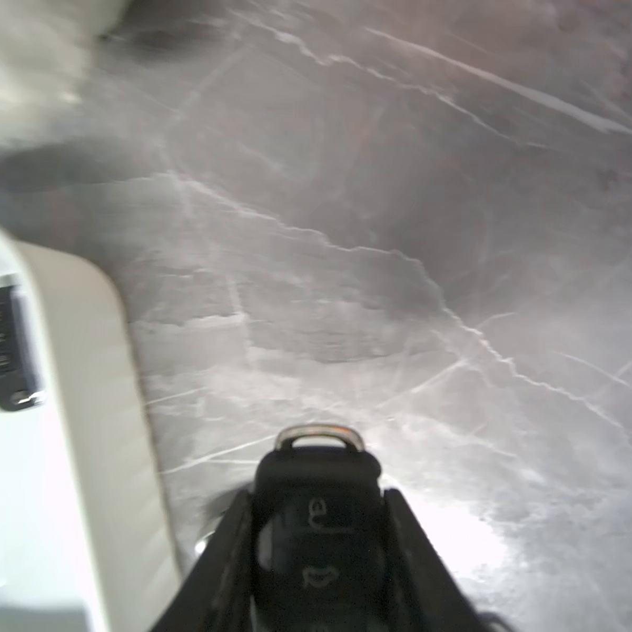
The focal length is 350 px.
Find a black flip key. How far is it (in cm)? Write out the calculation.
Pixel: (318, 505)
Edge pixels: (254, 528), (383, 528)
Size in the image = 383 - 254 = 129 px
True size: about 2.8 cm
Depth = focal length * true size / size in the image = 350 * 2.8 / 129 = 7.6 cm
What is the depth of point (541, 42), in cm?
16.7
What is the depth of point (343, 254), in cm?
18.5
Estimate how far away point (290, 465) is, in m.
0.080
